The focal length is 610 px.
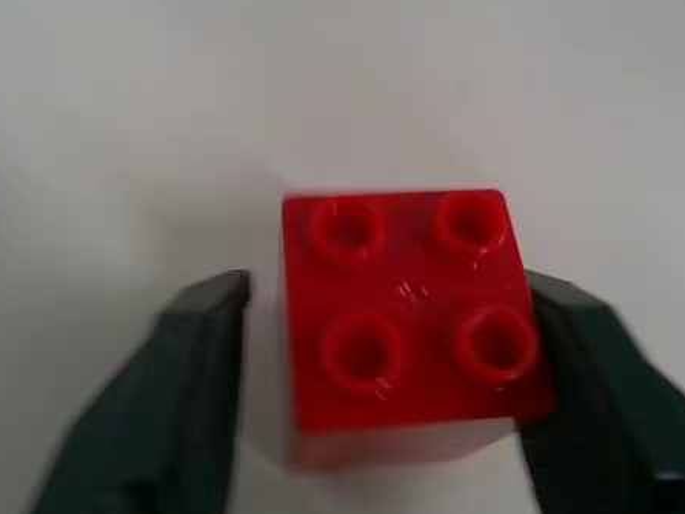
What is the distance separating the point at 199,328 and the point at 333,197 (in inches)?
0.96

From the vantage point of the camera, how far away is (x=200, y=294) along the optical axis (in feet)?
0.291

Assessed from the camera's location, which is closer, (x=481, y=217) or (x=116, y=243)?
(x=481, y=217)

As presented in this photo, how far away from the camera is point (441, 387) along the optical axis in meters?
0.076

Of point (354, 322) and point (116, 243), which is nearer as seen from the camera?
point (354, 322)

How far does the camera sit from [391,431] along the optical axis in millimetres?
76

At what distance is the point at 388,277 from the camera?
82mm

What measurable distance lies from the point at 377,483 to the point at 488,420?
27 mm

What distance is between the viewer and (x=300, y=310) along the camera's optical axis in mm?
80

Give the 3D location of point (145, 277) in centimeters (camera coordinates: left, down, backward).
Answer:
(3.7, 0.4, -11.4)

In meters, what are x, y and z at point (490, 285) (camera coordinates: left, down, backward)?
(-0.020, 0.004, -0.083)

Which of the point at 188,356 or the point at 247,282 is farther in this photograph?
the point at 247,282

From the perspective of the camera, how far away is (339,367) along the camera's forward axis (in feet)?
0.246

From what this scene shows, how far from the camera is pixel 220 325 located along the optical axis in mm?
82

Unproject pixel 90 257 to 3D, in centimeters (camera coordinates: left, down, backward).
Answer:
(4.8, 0.0, -11.5)

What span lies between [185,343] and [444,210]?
0.038 m

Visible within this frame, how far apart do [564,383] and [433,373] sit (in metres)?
0.016

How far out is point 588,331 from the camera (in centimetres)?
7.5

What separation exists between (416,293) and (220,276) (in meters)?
0.033

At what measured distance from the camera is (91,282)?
112mm
